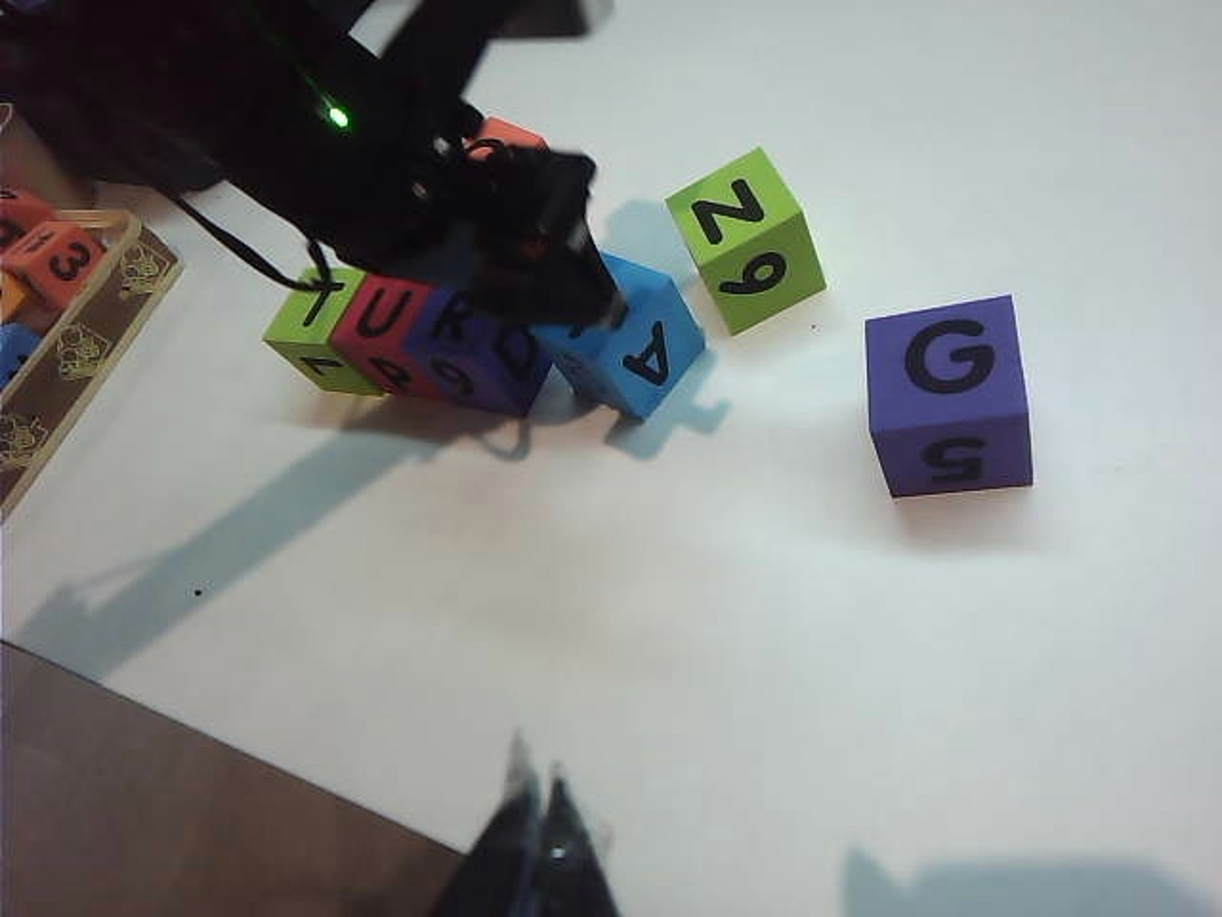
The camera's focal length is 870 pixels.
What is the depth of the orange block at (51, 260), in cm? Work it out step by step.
True size ≈ 5.5 cm
Endpoints: (31, 285), (78, 228)
Apparent size = √((78 - 31)² + (285 - 228)²) = 74 px
Depth = focal length · true size / apparent size = 870 · 5.5 / 74 = 64.7 cm
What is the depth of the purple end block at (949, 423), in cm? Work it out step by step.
True size ≈ 6.8 cm
Endpoints: (934, 309), (958, 489)
Apparent size = √((958 - 934)² + (489 - 309)²) = 182 px
Depth = focal length · true size / apparent size = 870 · 6.8 / 182 = 32.5 cm
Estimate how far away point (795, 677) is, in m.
0.320
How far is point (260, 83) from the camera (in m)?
0.245
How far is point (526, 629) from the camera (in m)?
0.378
